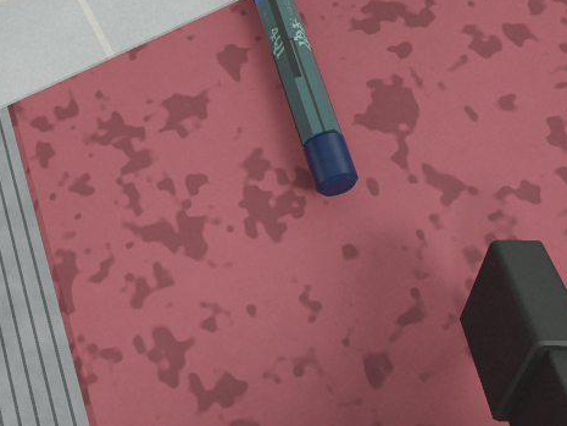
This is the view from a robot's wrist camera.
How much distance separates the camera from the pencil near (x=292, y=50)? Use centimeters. 13.1 cm.
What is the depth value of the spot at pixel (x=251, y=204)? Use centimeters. 12.7 cm.
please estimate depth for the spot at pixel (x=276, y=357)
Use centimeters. 11.4 cm.
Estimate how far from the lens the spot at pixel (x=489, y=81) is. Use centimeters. 13.9 cm.
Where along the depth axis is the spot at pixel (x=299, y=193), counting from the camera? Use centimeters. 12.8 cm.
